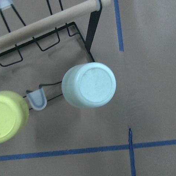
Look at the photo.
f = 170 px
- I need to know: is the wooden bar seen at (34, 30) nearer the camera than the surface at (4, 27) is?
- Yes
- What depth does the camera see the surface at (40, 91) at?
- Around 21.2 centimetres
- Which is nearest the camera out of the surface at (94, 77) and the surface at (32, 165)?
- The surface at (94, 77)
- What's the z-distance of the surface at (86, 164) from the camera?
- Around 35.6 centimetres
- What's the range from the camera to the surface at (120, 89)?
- Around 38.2 centimetres
